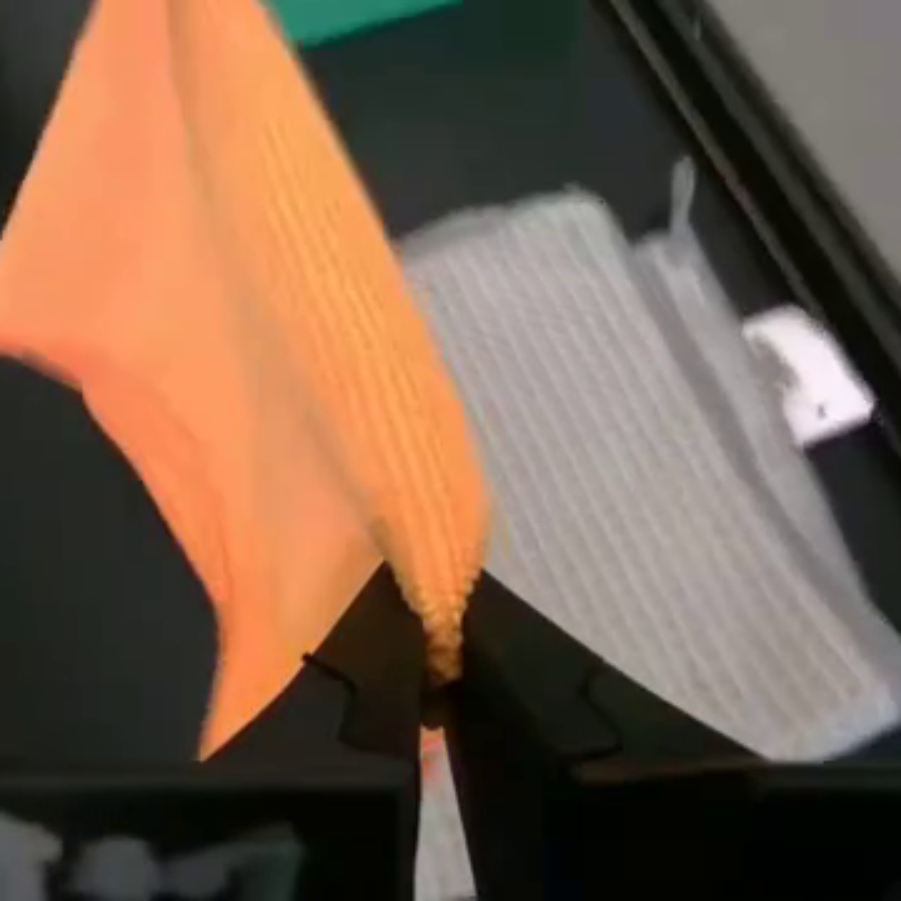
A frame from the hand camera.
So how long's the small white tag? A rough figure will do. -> about 5cm
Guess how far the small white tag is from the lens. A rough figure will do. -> about 28cm
